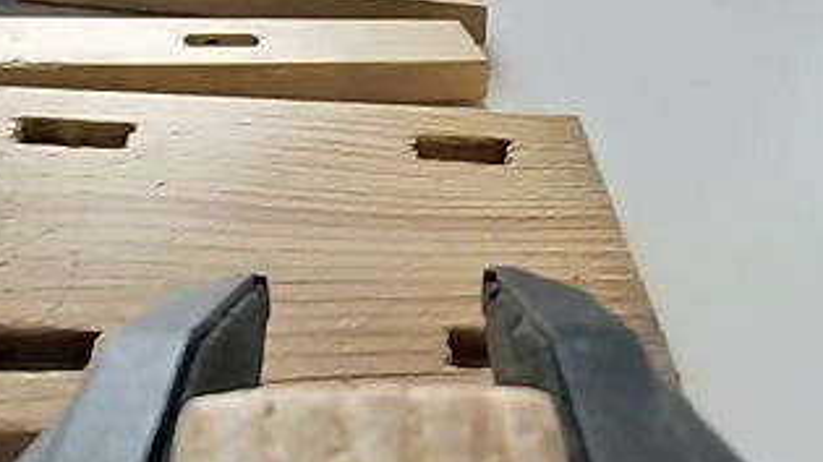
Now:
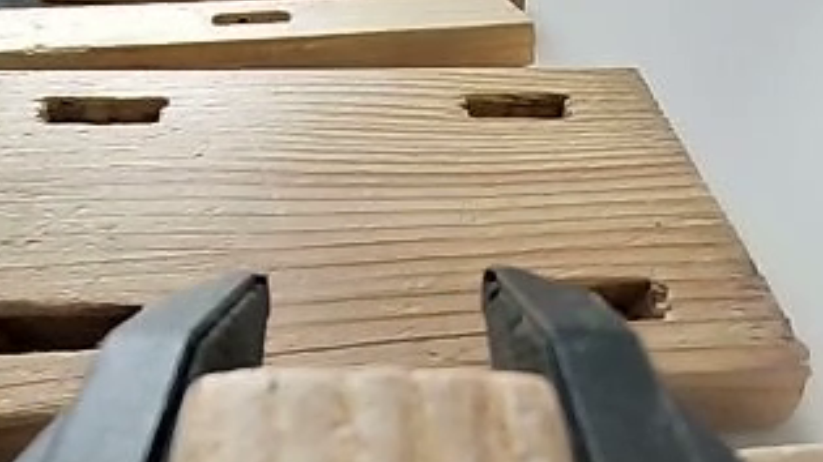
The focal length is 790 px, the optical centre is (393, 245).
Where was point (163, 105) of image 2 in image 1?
[131, 131]
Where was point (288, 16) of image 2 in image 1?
[256, 41]
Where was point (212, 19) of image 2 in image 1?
[184, 39]
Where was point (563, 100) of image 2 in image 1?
[505, 146]
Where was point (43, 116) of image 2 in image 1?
[17, 135]
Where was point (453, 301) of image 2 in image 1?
[383, 342]
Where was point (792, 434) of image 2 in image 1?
out of view
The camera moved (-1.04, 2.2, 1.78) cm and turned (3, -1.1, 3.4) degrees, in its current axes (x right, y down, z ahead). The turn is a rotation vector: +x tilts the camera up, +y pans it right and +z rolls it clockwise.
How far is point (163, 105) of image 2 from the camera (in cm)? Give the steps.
Same point in image 1: (131, 131)
Lens distortion: small
With the camera's turn undone = (131, 131) rotated by (-3, 1.1, -3.4) degrees = (144, 189)
Shift in y = 189 - 105 = 84 px
Pixels from centre = 189 - 245 = -56 px
Depth = (focal length · move down - pixels from centre · move ahead) / shift = (790 · 2.2 - (-56) · 1.78) / 84 = (1738 - (-99.68)) / 84 = 1837.68 / 84 = 21.9 cm
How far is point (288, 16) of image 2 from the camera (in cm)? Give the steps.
Same point in image 1: (256, 41)
Lens distortion: small
With the camera's turn undone = (256, 41) rotated by (-3, 1.1, -3.4) degrees = (263, 93)
Shift in y = 93 - 16 = 77 px
Pixels from centre = 93 - 245 = -152 px
Depth = (focal length · move down - pixels from centre · move ahead) / shift = (790 · 2.2 - (-152) · 1.78) / 77 = (1738 - (-270.56)) / 77 = 2008.56 / 77 = 26.1 cm
